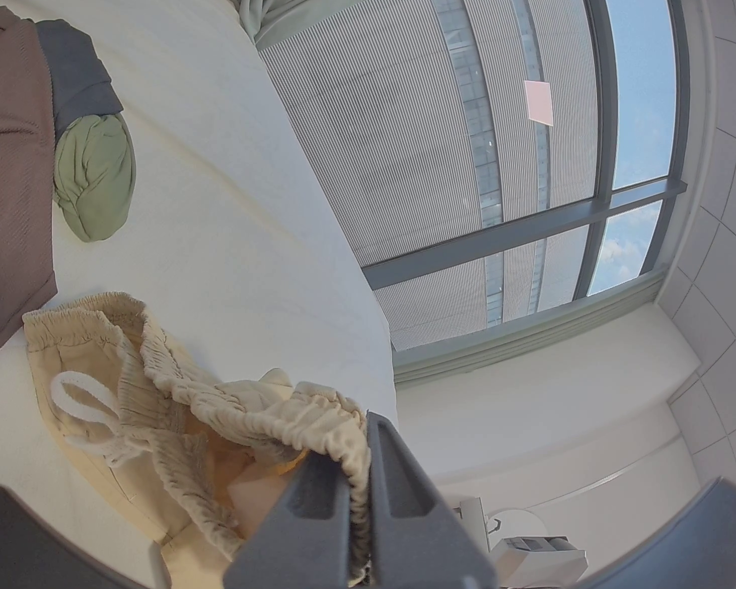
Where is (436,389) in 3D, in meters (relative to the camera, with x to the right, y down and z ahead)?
(0.574, 0.795, 2.105)

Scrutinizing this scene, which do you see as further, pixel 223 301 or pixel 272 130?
pixel 272 130

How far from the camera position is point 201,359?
0.924ft

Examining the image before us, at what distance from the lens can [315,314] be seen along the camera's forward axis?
657 mm

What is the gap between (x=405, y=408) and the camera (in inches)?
82.00

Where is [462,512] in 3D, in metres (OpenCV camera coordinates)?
(0.765, 1.725, 1.658)

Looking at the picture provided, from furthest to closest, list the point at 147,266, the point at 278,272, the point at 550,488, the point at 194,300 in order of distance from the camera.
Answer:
1. the point at 550,488
2. the point at 278,272
3. the point at 194,300
4. the point at 147,266

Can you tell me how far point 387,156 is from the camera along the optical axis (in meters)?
1.154

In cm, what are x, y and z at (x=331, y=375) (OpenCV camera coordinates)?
(-9.1, 20.7, 64.7)

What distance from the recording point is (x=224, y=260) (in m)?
0.369

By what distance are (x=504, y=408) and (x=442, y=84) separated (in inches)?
85.19

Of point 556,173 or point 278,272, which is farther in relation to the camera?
point 556,173

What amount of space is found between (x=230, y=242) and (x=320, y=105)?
36.49 inches

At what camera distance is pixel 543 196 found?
1328 millimetres

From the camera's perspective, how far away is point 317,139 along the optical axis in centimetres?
106.5

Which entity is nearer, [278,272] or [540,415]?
[278,272]

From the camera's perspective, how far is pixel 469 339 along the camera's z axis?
189.2 centimetres

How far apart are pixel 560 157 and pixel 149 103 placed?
1729 mm

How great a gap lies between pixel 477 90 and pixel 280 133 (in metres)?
0.901

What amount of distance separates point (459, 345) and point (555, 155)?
1403 mm

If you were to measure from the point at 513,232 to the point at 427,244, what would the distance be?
0.523m

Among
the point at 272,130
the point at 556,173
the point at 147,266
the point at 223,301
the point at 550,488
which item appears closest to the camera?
the point at 147,266

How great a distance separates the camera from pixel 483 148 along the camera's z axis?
113.6 cm
